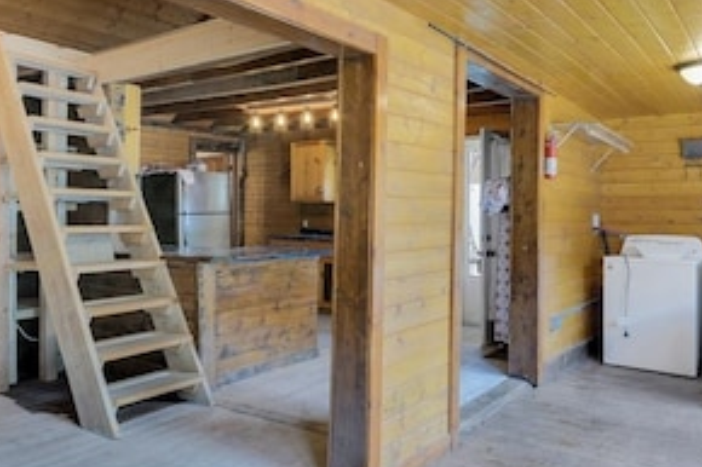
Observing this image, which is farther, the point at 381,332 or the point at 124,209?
the point at 124,209

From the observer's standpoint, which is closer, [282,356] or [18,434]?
[18,434]

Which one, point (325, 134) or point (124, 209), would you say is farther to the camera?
point (325, 134)

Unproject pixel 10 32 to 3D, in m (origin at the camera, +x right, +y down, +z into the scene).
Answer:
(-2.22, -1.33, 4.03)

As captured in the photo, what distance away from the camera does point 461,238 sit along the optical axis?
3449mm

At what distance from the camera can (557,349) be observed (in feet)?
16.7

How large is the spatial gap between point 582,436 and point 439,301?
123 centimetres

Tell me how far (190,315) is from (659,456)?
2975 millimetres

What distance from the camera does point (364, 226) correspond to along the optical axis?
2743 mm

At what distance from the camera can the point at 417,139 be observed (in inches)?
118

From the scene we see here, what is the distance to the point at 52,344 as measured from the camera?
463 cm

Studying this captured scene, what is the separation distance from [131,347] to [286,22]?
2.36 metres

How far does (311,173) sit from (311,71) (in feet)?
10.2

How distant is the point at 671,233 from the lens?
5846 mm

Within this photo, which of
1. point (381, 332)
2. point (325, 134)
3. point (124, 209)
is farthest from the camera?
point (325, 134)

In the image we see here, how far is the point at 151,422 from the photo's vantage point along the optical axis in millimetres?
3733

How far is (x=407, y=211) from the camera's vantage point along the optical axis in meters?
2.97

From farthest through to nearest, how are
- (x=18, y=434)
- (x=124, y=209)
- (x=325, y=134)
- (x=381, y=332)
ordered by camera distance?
(x=325, y=134), (x=124, y=209), (x=18, y=434), (x=381, y=332)

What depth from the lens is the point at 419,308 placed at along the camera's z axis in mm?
3124

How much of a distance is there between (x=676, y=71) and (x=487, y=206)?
2135mm

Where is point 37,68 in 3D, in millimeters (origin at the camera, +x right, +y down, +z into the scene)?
(-2128, -1138, 4218)

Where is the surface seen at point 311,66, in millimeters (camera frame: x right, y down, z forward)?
(-284, -1231, 4449)

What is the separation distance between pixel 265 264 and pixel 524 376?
2092mm
